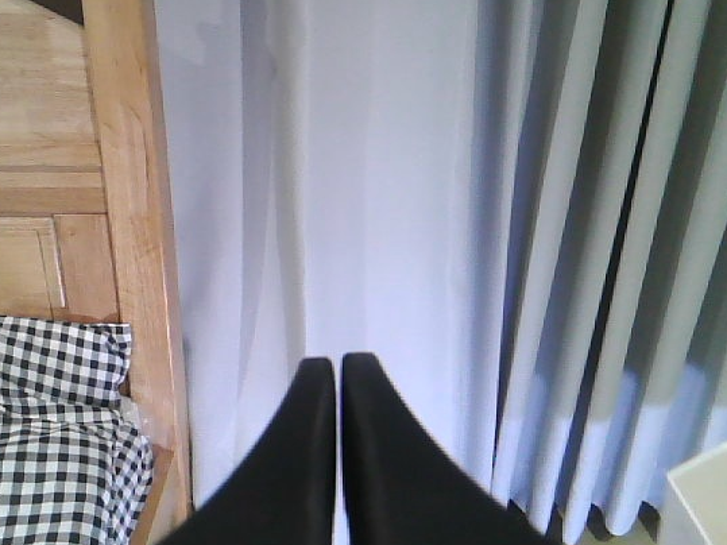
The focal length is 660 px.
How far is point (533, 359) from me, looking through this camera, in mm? about 1083mm
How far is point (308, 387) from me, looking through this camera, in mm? about 105mm
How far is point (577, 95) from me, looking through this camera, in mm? about 950mm
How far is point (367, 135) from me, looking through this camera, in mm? about 857mm
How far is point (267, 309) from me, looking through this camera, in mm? about 945mm
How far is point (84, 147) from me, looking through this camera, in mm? about 743mm
